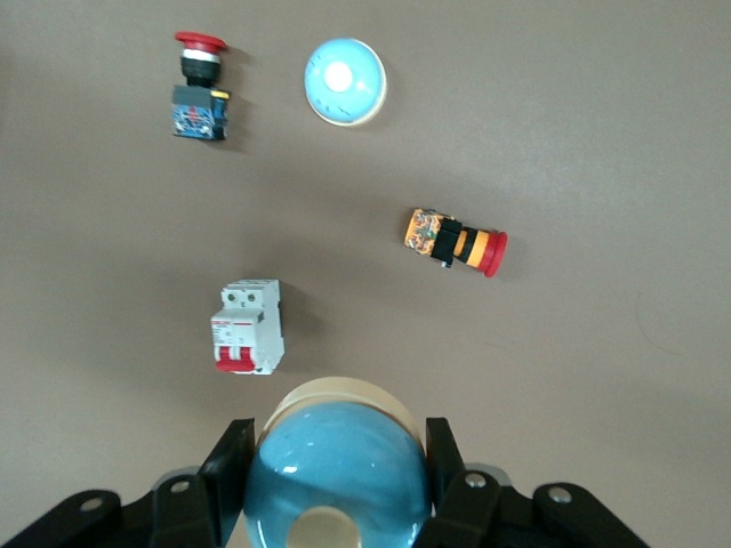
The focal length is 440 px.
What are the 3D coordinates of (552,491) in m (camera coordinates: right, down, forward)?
(0.044, 0.052, 0.105)

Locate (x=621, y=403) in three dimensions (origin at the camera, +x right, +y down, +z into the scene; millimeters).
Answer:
(223, 113, 386)

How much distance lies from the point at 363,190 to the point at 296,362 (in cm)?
17.4

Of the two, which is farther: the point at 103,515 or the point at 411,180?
the point at 411,180

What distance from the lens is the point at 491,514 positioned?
99mm

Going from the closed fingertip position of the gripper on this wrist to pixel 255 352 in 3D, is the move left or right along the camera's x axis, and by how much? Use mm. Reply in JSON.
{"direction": "left", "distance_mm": 79}

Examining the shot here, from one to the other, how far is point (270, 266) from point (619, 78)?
1.042ft

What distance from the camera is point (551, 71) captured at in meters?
0.33

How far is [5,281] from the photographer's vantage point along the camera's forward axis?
17.57 inches

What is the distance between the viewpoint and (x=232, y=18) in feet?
1.16

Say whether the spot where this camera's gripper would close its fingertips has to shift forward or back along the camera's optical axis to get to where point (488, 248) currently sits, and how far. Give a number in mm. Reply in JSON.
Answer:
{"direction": "forward", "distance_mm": 176}

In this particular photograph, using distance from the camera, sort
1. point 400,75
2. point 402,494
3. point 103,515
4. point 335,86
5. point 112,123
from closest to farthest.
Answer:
point 103,515
point 402,494
point 335,86
point 400,75
point 112,123

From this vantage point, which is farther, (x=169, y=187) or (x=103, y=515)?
(x=169, y=187)

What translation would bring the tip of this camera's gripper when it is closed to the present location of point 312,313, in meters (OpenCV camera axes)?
(-0.040, -0.025, 0.242)

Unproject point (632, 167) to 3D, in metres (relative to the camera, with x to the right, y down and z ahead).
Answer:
(0.204, -0.084, 0.339)

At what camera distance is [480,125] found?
0.35 m

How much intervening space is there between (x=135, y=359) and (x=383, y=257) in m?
0.28

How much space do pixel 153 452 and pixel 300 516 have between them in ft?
1.42

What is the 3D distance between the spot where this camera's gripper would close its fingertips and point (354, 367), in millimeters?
250

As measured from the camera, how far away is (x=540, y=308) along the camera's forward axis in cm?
37.6

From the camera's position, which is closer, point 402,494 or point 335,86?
point 402,494

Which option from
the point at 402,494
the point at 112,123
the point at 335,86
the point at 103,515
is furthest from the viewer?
the point at 112,123

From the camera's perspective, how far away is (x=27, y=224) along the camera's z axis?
0.43m

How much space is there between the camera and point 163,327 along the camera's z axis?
432mm

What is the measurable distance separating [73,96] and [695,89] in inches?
19.89

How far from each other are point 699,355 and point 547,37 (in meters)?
0.29

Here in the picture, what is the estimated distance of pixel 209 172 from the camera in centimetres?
38.8
